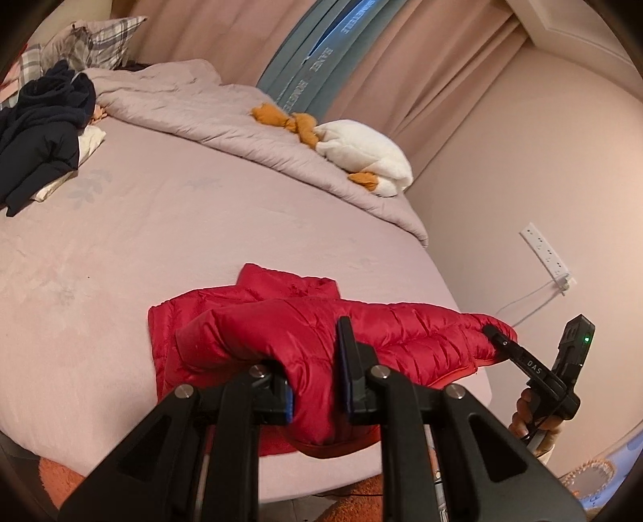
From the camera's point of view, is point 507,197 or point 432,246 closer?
point 507,197

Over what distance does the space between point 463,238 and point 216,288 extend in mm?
1357

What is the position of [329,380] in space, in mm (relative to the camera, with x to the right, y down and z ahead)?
(3, 44, 85)

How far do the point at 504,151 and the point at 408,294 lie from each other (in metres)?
1.20

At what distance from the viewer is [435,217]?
1.48 metres

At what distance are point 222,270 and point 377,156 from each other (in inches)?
30.04

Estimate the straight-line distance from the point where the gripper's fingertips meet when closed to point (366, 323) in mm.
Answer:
28

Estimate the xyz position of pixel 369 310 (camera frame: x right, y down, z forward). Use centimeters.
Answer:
(3.0, 2.9, 15.0)

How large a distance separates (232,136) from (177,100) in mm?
281

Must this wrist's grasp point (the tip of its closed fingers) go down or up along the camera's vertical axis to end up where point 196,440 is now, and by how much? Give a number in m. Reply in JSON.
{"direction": "down", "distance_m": 0.018}

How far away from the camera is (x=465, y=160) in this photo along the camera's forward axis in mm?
1320

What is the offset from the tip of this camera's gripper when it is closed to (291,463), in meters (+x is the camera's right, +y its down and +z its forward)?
(-0.038, 0.219, 0.106)

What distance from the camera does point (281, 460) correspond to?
0.23 m

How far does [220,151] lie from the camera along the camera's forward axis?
65.6 centimetres

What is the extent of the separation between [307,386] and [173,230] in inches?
16.21

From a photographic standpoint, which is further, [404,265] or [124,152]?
[404,265]

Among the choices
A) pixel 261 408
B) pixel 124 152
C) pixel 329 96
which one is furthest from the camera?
pixel 329 96

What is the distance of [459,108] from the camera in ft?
4.18

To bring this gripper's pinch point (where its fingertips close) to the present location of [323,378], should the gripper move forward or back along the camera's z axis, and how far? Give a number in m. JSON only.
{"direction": "back", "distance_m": 0.046}

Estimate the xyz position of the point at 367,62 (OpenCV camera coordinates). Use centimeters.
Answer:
(25.4, -113.1, 102.6)

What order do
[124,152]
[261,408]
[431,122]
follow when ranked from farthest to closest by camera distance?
[431,122], [124,152], [261,408]

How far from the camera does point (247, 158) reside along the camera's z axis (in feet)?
2.28

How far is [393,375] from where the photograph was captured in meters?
0.07

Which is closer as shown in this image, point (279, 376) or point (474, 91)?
point (279, 376)

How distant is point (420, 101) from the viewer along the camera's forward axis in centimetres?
123.8

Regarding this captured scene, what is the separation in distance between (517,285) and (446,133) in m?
1.14

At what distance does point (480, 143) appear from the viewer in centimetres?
123.0
